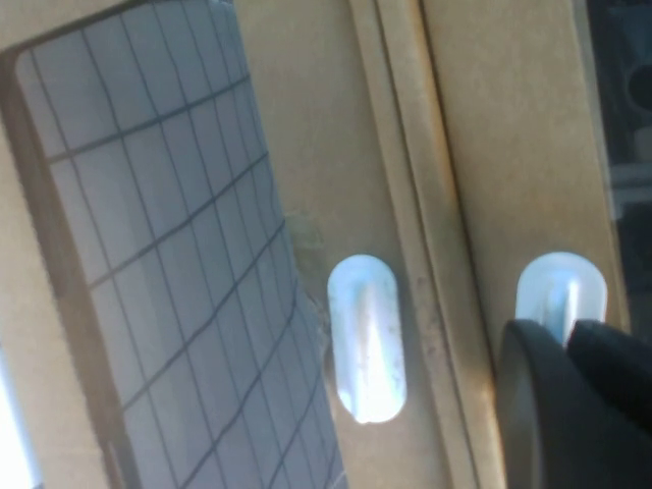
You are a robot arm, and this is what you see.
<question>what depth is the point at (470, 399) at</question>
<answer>14 centimetres</answer>
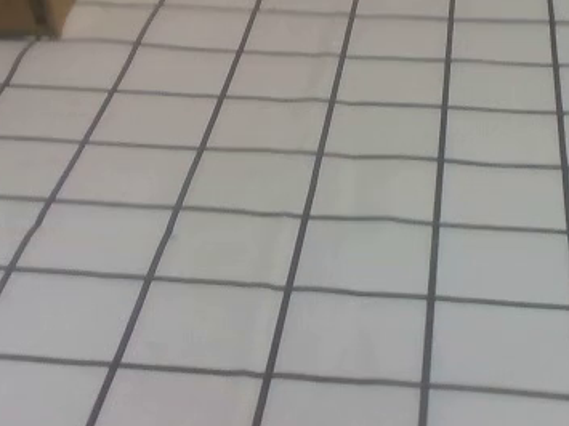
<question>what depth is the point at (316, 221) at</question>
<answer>35 centimetres</answer>
